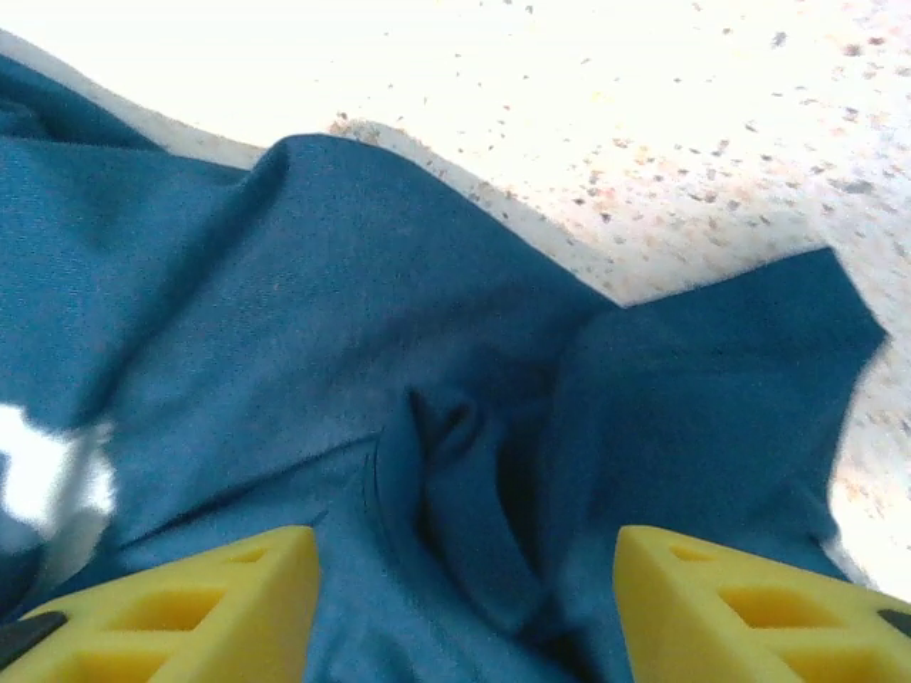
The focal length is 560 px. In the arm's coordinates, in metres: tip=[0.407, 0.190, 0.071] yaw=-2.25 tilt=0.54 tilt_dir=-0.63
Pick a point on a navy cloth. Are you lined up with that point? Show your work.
Navy cloth: at (308, 340)
Going straight down, the gripper lands at: (469, 511)
Offset right in the picture ≈ -0.040 m
Offset up in the picture ≈ 0.040 m
Picture right, in the arm's axes = (cos(yaw), sin(yaw)) = (cos(-2.25), sin(-2.25)) = (-0.628, -0.778)
Picture up, in the arm's axes = (-sin(yaw), cos(yaw)) = (0.778, -0.628)
Move = offset right · picture right + offset up · picture up = -0.040 · (-0.628, -0.778) + 0.040 · (0.778, -0.628) = (0.056, 0.006) m
Target = tip + move = (0.407, 0.190) + (0.056, 0.006) = (0.463, 0.196) m
Distance to move = √(0.056² + 0.006²) = 0.056 m
Lined up (within 0.02 m)? 0.056 ≥ 0.02, so no
